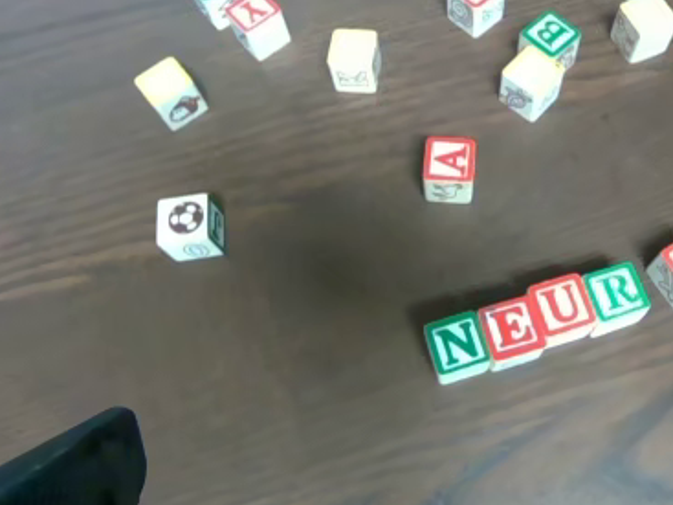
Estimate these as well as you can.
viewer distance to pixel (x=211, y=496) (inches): 13.2
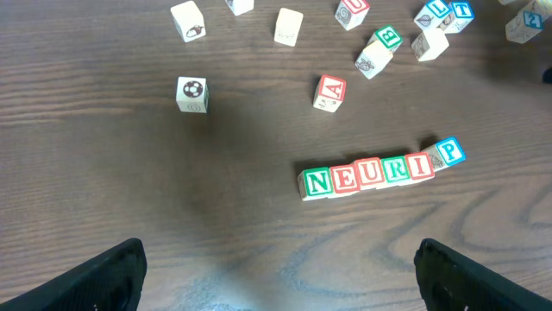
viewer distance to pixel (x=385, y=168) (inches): 12.2
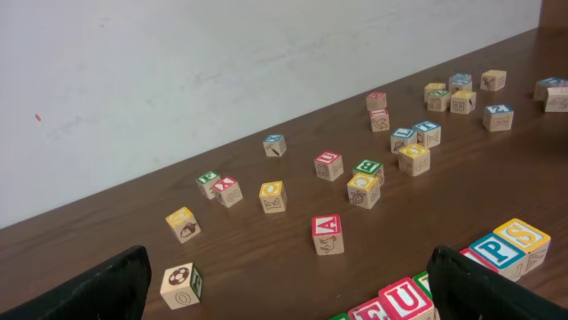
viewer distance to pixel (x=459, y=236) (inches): 11.5
